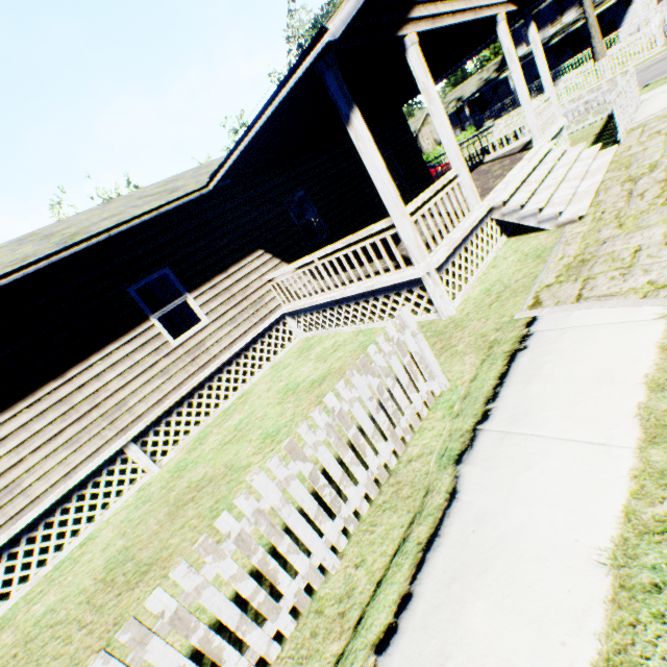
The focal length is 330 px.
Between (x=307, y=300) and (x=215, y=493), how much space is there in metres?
4.88

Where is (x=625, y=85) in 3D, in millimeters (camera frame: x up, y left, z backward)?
(7596, -8971, -10234)

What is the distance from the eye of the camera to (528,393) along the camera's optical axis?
11.6 feet

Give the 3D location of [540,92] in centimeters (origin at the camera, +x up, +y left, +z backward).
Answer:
(2480, -2127, -3428)

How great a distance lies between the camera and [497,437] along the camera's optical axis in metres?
3.29

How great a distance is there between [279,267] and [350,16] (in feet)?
20.0

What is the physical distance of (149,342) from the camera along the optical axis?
7461mm

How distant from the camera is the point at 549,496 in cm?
259

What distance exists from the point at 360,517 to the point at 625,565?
2.16m

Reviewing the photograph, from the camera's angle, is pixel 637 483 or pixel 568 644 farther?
pixel 637 483

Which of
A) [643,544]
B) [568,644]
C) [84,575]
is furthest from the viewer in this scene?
[84,575]

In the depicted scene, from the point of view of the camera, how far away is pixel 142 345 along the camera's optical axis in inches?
290

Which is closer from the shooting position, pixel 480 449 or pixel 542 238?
pixel 480 449

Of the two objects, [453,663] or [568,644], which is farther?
[453,663]

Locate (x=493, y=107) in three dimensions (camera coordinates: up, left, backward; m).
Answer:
(28.04, -19.88, -41.44)

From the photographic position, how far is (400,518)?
127 inches

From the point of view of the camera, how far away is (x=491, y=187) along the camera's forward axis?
28.5ft

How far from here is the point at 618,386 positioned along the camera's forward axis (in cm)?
306

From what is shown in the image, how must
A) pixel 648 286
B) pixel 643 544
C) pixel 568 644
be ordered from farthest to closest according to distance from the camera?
pixel 648 286 > pixel 643 544 > pixel 568 644

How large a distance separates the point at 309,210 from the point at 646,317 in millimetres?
19338

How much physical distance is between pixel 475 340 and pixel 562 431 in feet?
7.35

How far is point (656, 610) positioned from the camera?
182 cm

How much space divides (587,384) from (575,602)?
1.96 m
